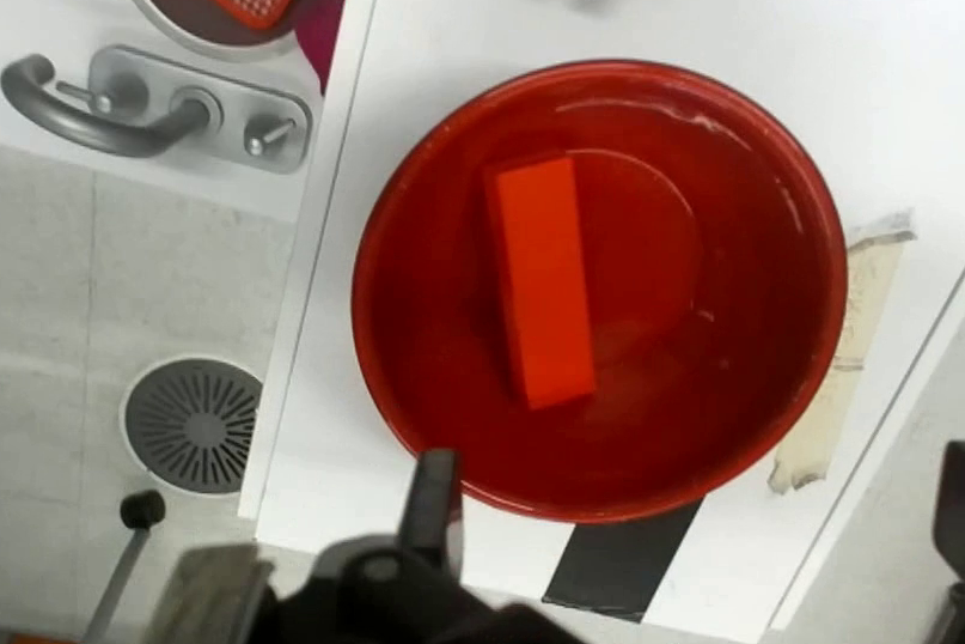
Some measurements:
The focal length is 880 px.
**What's the camera's distance to the white cabinet?**
30.4 cm

**Please check if the block's width goes beyond 6 cm. Return a boolean.**
false

**What is the length of the block at its widest or tallest, whichever is longer?**
8.5 cm

**Depth of the red bowl from the viewer?**
30.3 cm

